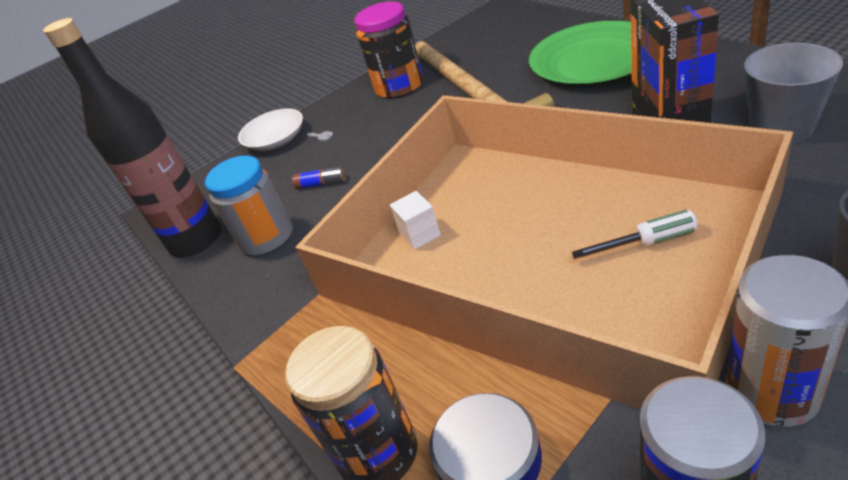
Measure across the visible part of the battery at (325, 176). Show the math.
Physical size ≈ 7.4 cm
Opposite edges: (293, 182), (344, 174)
Apparent size = √((344 − 293)² + (182 − 174)²) = 52 px
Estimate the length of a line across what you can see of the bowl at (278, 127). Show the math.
Physical size ≈ 10.0 cm
Opposite edges: (240, 141), (301, 120)
Apparent size = √((301 − 240)² + (141 − 120)²) = 65 px
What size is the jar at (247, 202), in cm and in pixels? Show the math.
Physical size ≈ 12.2 cm
Opposite edges: (226, 160), (271, 251)
Apparent size = √((271 − 226)² + (251 − 160)²) = 102 px
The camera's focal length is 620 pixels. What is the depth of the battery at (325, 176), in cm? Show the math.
Depth = focal length × physical size / apparent size = 620 × 7.4 / 52 = 88.2 cm
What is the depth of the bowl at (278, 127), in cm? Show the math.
Depth = focal length × physical size / apparent size = 620 × 10.0 / 65 = 95.4 cm
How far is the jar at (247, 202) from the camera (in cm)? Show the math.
Depth = focal length × physical size / apparent size = 620 × 12.2 / 102 = 74.2 cm
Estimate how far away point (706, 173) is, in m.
0.664
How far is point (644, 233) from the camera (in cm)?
60.9
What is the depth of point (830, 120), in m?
0.706
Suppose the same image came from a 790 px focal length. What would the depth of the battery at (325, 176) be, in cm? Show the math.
Depth = focal length × physical size / apparent size = 790 × 7.4 / 52 = 112.4 cm
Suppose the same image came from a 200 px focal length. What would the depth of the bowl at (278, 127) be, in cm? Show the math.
Depth = focal length × physical size / apparent size = 200 × 10.0 / 65 = 30.8 cm
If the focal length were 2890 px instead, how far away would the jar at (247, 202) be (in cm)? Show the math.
Depth = focal length × physical size / apparent size = 2890 × 12.2 / 102 = 345.7 cm
